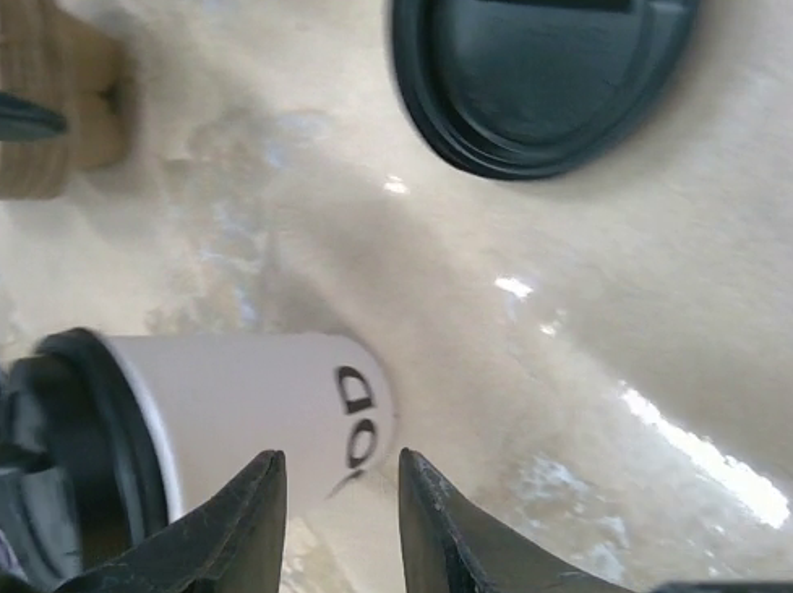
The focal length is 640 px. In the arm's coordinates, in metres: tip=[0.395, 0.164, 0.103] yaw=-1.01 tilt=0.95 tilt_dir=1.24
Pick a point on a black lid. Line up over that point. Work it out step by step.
Black lid: at (521, 81)
Going straight down, the gripper lands at: (518, 402)
Error right in the image ≈ 0.001 m
Error up in the image ≈ 0.100 m
Image right, in the arm's axes = (cos(yaw), sin(yaw)) = (cos(-1.01), sin(-1.01)) = (0.532, -0.847)
Image up, in the arm's axes = (-sin(yaw), cos(yaw)) = (0.847, 0.532)
Move = error right × image right + error up × image up = 0.001 × (0.532, -0.847) + 0.100 × (0.847, 0.532) = (0.085, 0.052) m
Goal = tip + move = (0.395, 0.164) + (0.085, 0.052) = (0.480, 0.216) m
Length of the move = √(0.085² + 0.052²) = 0.100 m
Lined up to begin with (within 0.02 m)? 0.100 ≥ 0.02, so no
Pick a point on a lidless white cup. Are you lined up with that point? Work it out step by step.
Lidless white cup: at (222, 397)
Going straight down, the gripper lands at: (518, 402)
Error right in the image ≈ -0.050 m
Error up in the image ≈ 0.009 m
Image right, in the arm's axes = (cos(yaw), sin(yaw)) = (cos(-1.01), sin(-1.01)) = (0.532, -0.847)
Image up, in the arm's axes = (-sin(yaw), cos(yaw)) = (0.847, 0.532)
Move = error right × image right + error up × image up = -0.050 × (0.532, -0.847) + 0.009 × (0.847, 0.532) = (-0.019, 0.047) m
Goal = tip + move = (0.395, 0.164) + (-0.019, 0.047) = (0.376, 0.211) m
Length of the move = √((-0.019)² + 0.047²) = 0.051 m
Lined up (within 0.02 m)? 0.051 ≥ 0.02, so no
